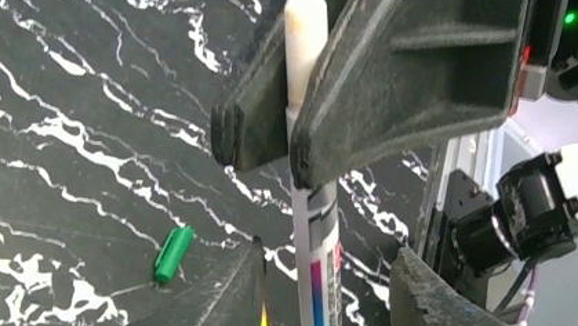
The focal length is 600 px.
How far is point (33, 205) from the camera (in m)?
0.37
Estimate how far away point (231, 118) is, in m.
0.11
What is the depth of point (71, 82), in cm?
42.4
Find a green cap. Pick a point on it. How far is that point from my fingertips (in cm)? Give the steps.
Where the fingertips would meet: at (323, 260), depth ≈ 14.9 cm
Green cap: at (174, 254), depth ≈ 40.3 cm
Ahead = object depth - fingertip depth = 40.3 - 14.9 = 25.4 cm
Right of the fingertips ≈ -10.4 cm
Down from the fingertips ≈ 2.8 cm
Total distance = √(ahead² + right² + down²) = √(25.4² + (-10.4)² + 2.8²) = 27.6 cm
